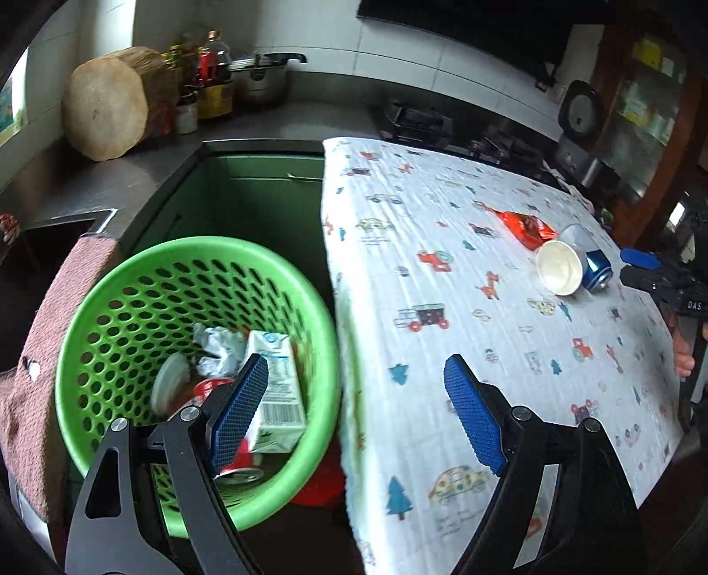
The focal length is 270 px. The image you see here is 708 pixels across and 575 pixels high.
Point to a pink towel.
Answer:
(26, 376)

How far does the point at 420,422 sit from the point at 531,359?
0.471ft

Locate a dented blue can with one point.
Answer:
(597, 265)

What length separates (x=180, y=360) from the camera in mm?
285

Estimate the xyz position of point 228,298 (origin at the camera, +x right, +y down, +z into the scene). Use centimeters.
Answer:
(-14.9, 1.5, 29.6)

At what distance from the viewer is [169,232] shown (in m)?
0.424

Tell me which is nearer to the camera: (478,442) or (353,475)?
(478,442)

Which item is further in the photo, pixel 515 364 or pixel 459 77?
pixel 459 77

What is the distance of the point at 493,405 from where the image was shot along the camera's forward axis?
0.076m

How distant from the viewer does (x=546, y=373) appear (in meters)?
0.222

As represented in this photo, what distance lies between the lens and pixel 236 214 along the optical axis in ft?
2.209

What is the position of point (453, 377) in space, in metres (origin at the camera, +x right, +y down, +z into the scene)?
(0.040, 0.038, 0.104)

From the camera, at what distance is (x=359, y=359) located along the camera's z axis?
0.215 metres

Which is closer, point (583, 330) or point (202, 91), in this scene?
point (583, 330)

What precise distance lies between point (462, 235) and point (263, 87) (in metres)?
0.783

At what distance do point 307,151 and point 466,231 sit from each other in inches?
16.62

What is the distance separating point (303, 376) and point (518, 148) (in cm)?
103.4

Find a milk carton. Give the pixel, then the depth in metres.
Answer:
[276, 376], 0.228 metres

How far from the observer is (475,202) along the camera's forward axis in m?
0.429

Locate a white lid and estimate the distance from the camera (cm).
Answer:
[170, 385], 25.6 cm

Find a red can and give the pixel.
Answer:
[204, 387]

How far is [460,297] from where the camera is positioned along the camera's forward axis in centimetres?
27.2

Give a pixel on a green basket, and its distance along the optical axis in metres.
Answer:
[132, 283], 0.221 metres
